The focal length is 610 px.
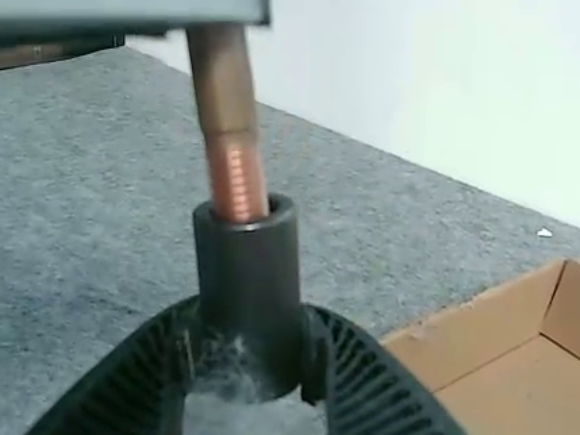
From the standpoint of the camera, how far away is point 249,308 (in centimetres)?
10.6

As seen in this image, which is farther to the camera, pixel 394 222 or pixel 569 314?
pixel 394 222

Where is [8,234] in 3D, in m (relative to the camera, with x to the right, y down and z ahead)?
(-0.179, 0.011, 0.391)

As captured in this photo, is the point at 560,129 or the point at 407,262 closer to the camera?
the point at 407,262

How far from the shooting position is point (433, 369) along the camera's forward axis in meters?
0.289

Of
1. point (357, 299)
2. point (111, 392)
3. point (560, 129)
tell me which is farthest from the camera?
point (560, 129)

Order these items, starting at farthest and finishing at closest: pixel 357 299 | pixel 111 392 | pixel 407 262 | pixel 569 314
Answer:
pixel 407 262
pixel 357 299
pixel 569 314
pixel 111 392

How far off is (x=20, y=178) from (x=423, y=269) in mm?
300

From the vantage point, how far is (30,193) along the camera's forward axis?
0.438 meters

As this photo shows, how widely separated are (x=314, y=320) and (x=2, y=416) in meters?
0.210

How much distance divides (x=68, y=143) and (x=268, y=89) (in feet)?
0.692

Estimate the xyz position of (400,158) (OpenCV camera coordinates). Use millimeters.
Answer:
(100, -53, 546)

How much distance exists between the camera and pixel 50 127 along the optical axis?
0.546m

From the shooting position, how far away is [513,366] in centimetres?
31.9

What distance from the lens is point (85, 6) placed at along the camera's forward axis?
0.068 metres

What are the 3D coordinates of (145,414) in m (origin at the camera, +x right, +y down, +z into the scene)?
(-0.022, 0.030, 0.093)

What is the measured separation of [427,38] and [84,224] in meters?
0.300

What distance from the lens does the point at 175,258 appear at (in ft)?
1.255

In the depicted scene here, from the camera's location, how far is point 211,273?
4.20 inches

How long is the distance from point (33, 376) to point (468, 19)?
38.1cm

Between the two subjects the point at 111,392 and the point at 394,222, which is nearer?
the point at 111,392

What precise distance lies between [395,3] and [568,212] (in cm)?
21.5

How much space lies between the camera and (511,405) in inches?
11.64
